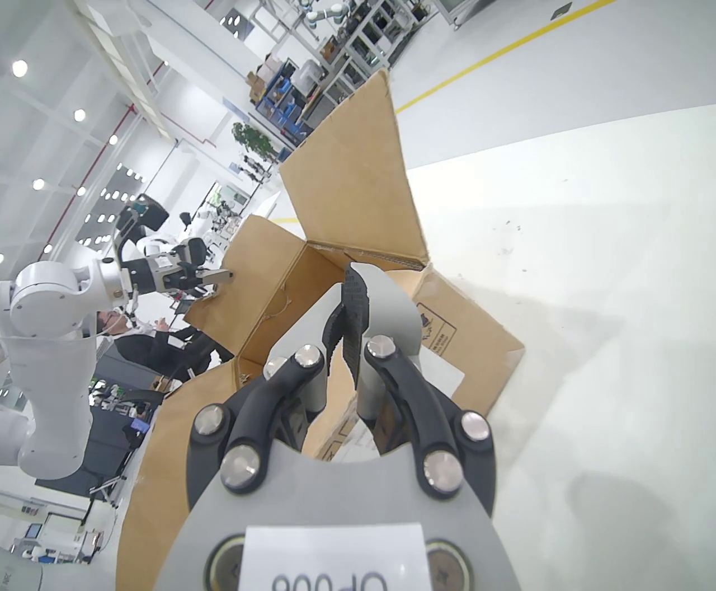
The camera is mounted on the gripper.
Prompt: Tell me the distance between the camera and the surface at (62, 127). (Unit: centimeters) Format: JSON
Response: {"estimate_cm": 483.5}

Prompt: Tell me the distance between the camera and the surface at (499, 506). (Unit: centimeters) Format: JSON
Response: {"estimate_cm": 20.9}

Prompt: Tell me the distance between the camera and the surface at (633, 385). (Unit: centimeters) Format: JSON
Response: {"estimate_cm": 18.2}

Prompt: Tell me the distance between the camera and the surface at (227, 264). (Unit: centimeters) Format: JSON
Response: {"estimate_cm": 47.1}

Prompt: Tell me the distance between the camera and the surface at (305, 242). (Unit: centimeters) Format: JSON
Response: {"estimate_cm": 44.8}

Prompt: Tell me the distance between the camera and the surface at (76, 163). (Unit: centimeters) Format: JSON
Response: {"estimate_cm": 560.1}

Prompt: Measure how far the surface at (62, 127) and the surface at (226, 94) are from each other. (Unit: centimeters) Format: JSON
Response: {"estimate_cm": 340.4}

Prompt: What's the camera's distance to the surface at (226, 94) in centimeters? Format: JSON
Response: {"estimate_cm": 493.9}

